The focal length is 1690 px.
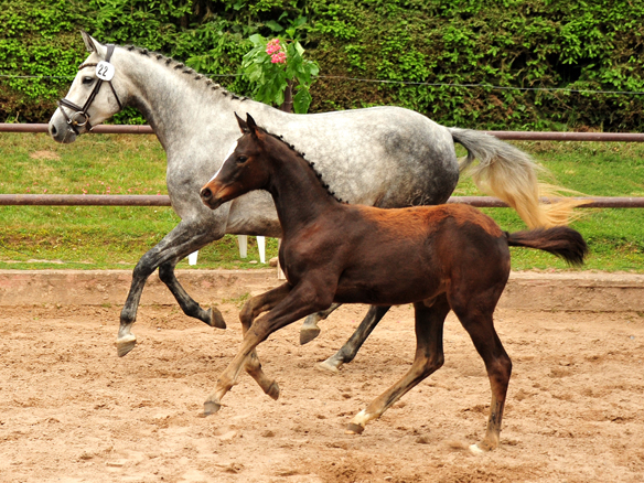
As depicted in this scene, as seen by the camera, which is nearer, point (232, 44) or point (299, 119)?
point (299, 119)

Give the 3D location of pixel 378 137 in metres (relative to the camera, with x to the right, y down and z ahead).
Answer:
(0.37, -0.68, 10.94)

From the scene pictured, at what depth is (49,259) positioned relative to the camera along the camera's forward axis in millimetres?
15027

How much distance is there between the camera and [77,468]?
22.7ft

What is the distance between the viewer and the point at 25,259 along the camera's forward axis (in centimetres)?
1496

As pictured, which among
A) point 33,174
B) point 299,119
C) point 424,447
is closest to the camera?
point 424,447

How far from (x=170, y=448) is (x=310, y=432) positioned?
0.88 metres

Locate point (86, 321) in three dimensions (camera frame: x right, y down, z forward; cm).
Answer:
(-179, 61, 1279)

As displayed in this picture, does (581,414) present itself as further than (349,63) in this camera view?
No

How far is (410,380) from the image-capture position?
8.19 metres

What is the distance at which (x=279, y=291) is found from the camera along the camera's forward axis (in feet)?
27.7

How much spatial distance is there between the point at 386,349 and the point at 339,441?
3.84 metres

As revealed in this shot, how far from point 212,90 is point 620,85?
11.5m

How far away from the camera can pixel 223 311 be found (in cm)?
1330

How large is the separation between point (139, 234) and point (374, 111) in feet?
18.7

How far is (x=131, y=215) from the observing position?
1784 centimetres

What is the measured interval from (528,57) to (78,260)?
874cm

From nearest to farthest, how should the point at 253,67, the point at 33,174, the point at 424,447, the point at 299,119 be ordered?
the point at 424,447 → the point at 299,119 → the point at 253,67 → the point at 33,174

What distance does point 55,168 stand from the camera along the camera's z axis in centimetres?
1973

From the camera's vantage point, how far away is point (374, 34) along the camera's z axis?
21.1 meters

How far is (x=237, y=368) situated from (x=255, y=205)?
3007mm

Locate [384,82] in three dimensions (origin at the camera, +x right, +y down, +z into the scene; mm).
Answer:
(724, -1852, 19595)

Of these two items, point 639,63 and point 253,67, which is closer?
point 253,67
